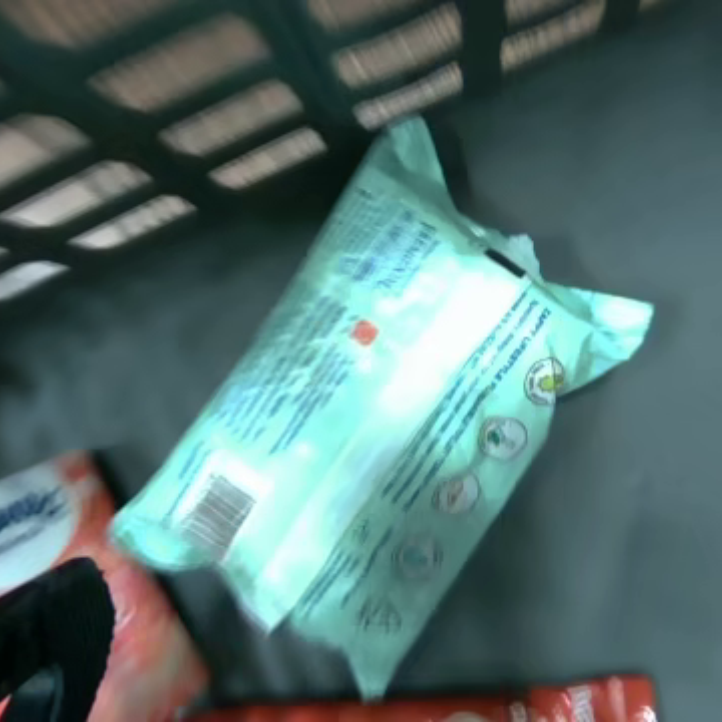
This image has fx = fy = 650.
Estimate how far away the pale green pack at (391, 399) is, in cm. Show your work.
Physical size ≈ 11.8 cm
Endpoints: (240, 605), (512, 237)
Size in the image = √((512 - 240)² + (605 - 237)²) = 458 px
Distance from the camera = focal length × physical size / size in the image = 650 × 11.8 / 458 = 16.7 cm
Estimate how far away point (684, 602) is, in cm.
18.4
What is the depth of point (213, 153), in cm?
14.0
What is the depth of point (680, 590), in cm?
18.4
